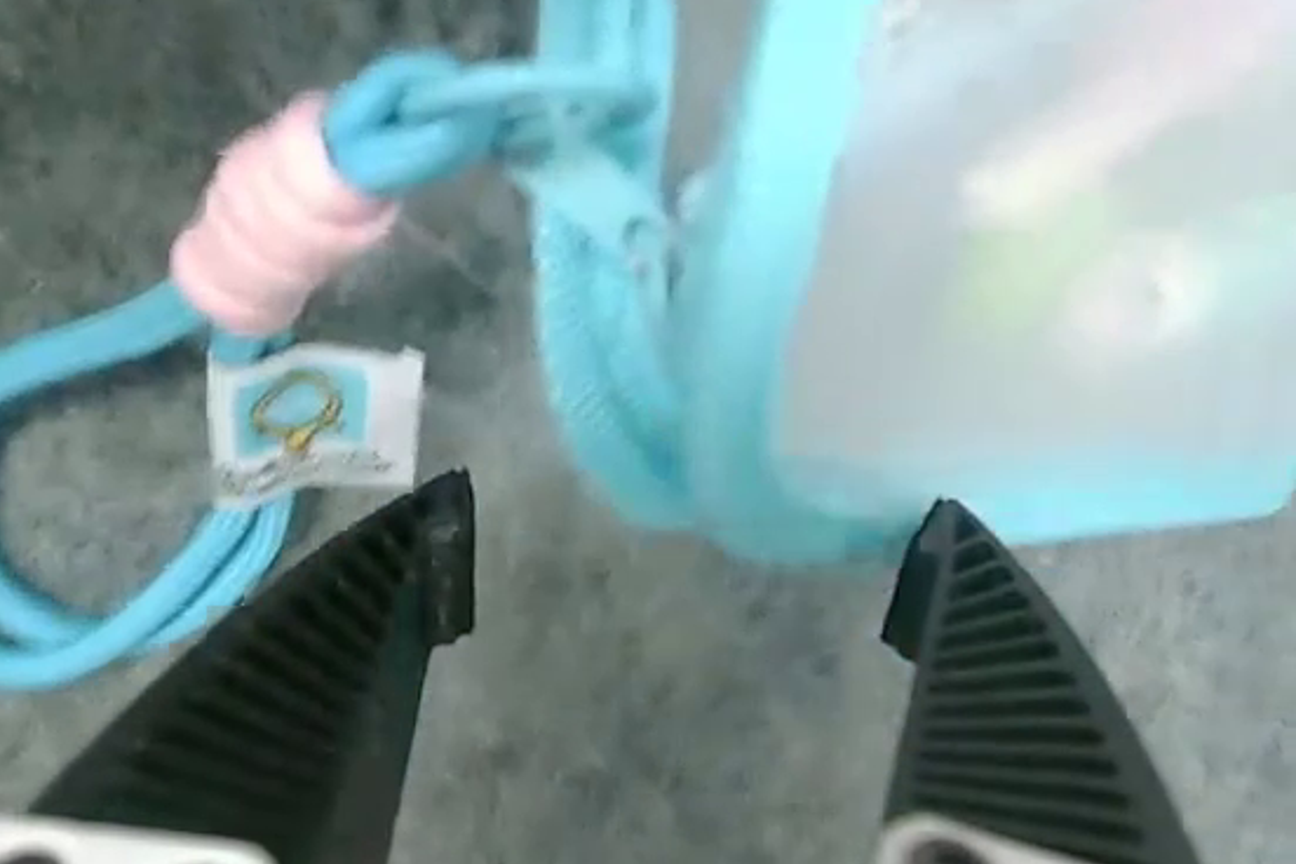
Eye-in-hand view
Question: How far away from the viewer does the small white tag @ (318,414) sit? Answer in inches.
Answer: 6.6

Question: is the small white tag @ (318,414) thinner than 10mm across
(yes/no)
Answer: No

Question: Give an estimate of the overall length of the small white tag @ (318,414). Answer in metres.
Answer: 0.033

